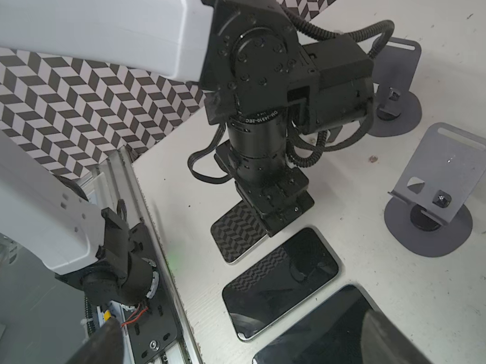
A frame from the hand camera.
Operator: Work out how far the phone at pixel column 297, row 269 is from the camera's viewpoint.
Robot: That's 37.7 cm.
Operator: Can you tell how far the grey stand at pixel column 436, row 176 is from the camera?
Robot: That's 29.9 cm.
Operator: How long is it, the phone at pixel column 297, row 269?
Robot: About 14.5 cm.
